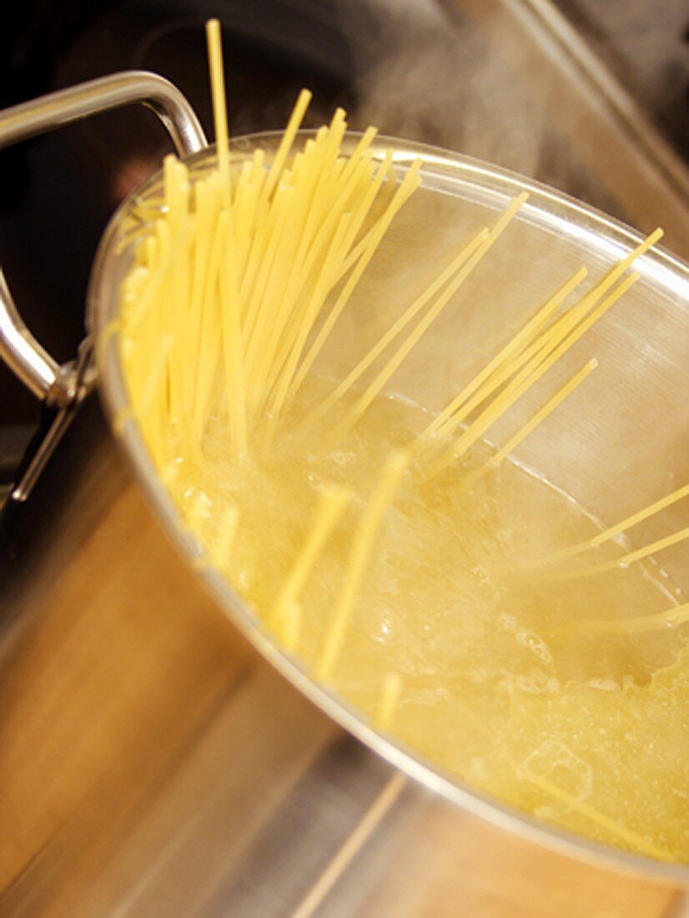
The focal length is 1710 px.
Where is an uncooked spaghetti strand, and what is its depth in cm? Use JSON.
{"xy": [305, 269], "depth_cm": 59.6}
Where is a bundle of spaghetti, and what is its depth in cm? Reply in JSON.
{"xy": [250, 269], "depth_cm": 56.7}
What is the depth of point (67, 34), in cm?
74.0
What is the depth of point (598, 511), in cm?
73.5
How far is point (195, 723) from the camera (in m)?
0.450
